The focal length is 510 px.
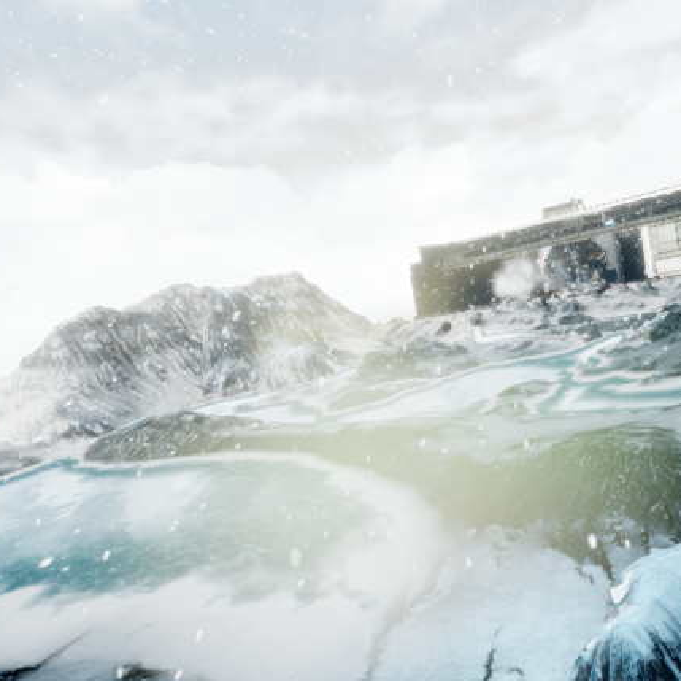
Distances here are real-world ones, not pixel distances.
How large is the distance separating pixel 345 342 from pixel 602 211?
16906mm

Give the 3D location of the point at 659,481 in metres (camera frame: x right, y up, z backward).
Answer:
(3.40, -1.51, -5.21)

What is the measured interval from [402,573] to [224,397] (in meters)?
17.4

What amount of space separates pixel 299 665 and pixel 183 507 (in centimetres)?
622

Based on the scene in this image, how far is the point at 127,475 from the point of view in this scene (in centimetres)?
1294

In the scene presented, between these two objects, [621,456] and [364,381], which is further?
[364,381]

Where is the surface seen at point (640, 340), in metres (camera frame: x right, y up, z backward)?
(8.46, -0.02, -13.94)

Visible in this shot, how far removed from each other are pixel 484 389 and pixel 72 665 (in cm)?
1209

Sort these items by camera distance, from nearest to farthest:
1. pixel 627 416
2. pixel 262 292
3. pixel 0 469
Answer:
pixel 627 416 → pixel 0 469 → pixel 262 292

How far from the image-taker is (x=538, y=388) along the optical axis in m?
12.1

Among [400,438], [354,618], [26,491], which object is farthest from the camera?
[26,491]

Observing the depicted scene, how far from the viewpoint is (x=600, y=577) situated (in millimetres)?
4446

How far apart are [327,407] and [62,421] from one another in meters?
10.5

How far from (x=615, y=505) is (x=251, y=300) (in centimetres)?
2561

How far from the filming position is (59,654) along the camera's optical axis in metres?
5.37

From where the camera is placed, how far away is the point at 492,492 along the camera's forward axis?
646cm

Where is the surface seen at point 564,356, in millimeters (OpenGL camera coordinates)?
(7336, -549, -16278)

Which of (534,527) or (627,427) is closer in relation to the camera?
(534,527)

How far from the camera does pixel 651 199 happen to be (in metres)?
27.9

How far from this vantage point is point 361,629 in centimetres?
476

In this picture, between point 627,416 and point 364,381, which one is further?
point 364,381

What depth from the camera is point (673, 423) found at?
6717 mm

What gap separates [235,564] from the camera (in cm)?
701
